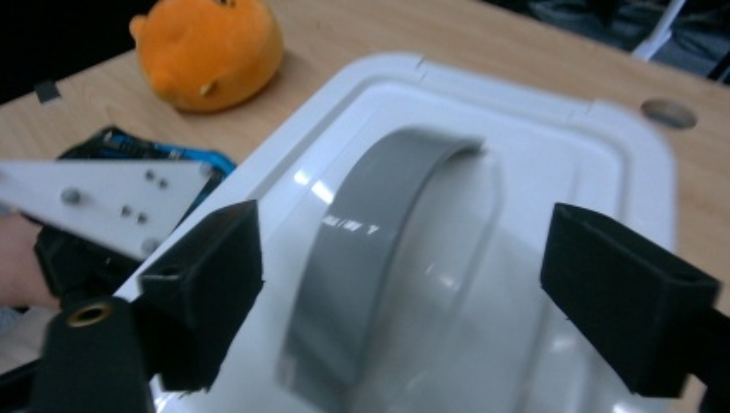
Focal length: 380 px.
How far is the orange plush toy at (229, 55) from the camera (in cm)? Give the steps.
Real size ≈ 13.9 cm
Endpoints: (138, 55), (281, 55)
Size in pixels = 281 - 138 = 143 px
Depth = focal length * real size / size in pixels = 380 * 13.9 / 143 = 36.9 cm
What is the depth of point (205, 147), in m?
0.374
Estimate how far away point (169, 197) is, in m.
0.188
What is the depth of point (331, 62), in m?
0.457
